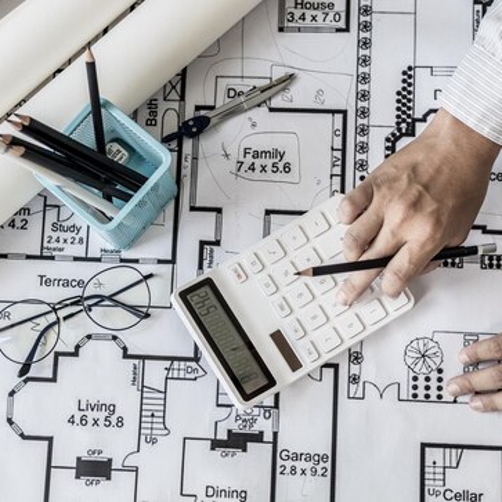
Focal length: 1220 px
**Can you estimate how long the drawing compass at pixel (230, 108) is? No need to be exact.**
~0.12m.

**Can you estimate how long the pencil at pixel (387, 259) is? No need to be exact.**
~0.16m.

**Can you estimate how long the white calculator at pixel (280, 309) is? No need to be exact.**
~0.17m.

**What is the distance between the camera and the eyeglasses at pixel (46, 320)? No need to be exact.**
~1.00m.

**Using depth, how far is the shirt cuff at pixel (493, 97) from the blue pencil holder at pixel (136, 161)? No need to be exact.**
~0.29m.

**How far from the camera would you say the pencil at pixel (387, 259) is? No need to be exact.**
~0.96m.

